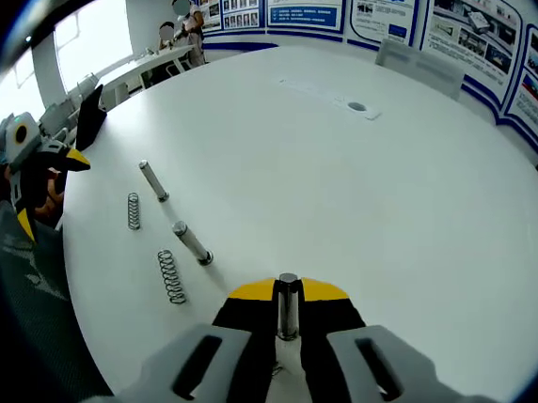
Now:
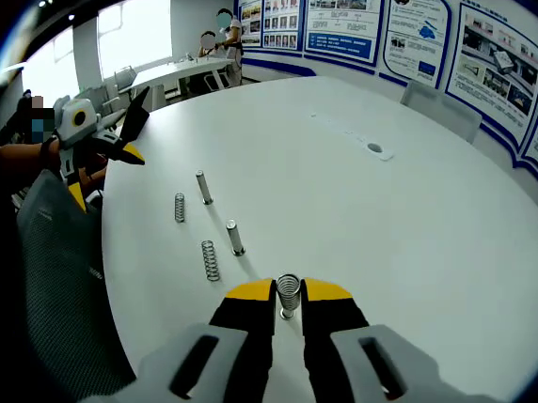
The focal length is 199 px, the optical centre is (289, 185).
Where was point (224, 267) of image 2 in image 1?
[189, 282]
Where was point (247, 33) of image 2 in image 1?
[207, 18]
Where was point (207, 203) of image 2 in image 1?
[162, 200]
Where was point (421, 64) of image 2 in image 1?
[391, 27]
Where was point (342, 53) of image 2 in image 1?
[307, 23]
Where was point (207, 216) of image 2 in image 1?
[164, 217]
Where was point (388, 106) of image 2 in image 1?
[363, 67]
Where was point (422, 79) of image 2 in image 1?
[394, 41]
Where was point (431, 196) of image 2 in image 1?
[430, 155]
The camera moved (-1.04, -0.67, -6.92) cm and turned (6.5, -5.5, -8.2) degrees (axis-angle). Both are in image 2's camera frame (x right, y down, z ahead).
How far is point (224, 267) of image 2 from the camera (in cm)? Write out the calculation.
In image 1: (189, 282)
Lens distortion: too large to triangulate
Depth ~ 21.8 cm
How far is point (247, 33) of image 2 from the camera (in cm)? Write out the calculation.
In image 1: (207, 18)
Lens distortion: too large to triangulate
Depth ~ 324.0 cm
